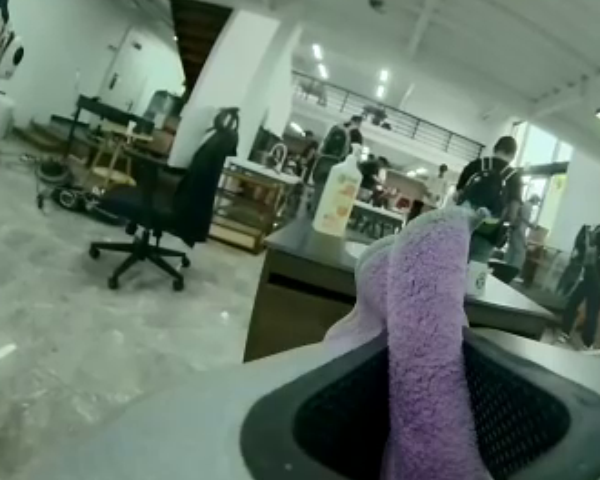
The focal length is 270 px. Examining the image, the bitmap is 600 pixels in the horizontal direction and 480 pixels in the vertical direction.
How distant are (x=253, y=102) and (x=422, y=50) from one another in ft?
7.169

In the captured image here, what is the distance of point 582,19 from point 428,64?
193.7cm

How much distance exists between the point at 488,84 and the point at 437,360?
3906 mm

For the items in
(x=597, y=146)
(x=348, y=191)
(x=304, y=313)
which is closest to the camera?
(x=304, y=313)

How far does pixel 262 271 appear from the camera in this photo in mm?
661

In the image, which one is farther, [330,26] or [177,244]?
[330,26]

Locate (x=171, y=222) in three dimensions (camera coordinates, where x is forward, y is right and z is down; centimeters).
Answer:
(169.1, -74.8, -8.3)

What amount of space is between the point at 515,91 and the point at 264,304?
389.0cm

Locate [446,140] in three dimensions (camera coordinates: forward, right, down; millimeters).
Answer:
(3602, 2161, -1525)

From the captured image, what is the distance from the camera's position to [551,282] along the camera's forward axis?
3.058 m

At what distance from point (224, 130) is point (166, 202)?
57.6 centimetres

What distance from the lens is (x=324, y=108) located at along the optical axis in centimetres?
421.5

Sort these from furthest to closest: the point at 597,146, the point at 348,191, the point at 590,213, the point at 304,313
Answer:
the point at 590,213 > the point at 597,146 > the point at 348,191 > the point at 304,313

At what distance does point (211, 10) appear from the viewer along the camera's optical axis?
11.381ft

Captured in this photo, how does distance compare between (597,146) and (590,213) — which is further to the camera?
(590,213)

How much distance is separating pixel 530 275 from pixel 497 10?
13.537ft

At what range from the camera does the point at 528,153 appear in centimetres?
346.0

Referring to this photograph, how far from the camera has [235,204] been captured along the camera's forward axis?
11.077 ft

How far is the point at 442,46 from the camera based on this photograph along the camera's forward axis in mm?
2410

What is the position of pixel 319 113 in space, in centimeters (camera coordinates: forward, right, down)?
(429.4, 20.8, -203.9)

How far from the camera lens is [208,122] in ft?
12.283

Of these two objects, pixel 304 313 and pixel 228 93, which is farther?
pixel 228 93

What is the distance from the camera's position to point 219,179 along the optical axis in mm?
1705
